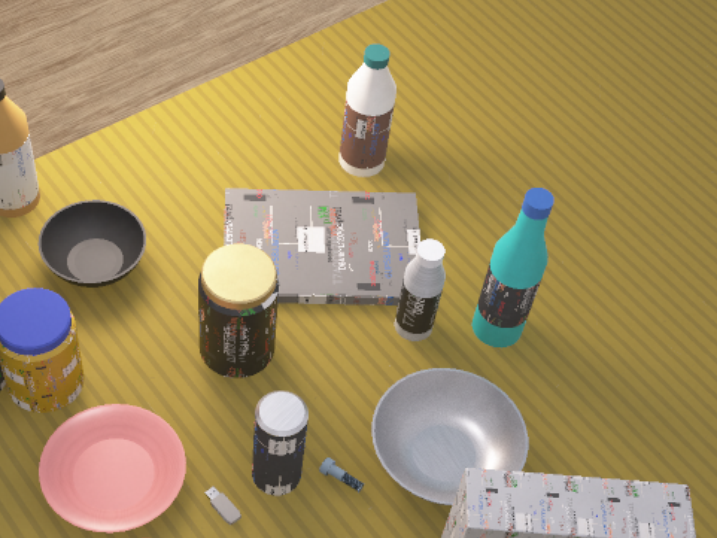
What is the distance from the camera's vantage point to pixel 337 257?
1.46 meters

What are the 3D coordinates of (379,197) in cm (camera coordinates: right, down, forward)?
(2.6, -9.0, 152.9)

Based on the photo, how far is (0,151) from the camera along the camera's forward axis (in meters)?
1.38

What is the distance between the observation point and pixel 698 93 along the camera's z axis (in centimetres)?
172.7

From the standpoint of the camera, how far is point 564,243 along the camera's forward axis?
5.029ft

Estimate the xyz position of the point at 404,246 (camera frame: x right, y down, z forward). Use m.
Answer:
(0.056, -0.027, 1.484)

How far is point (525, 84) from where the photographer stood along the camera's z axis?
1705 mm

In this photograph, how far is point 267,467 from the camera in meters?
1.23

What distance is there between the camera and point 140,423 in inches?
51.12

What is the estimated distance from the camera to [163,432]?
1.29 metres

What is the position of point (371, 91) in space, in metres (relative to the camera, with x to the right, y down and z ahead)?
(0.016, -0.212, 1.461)

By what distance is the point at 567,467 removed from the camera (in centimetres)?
133.4
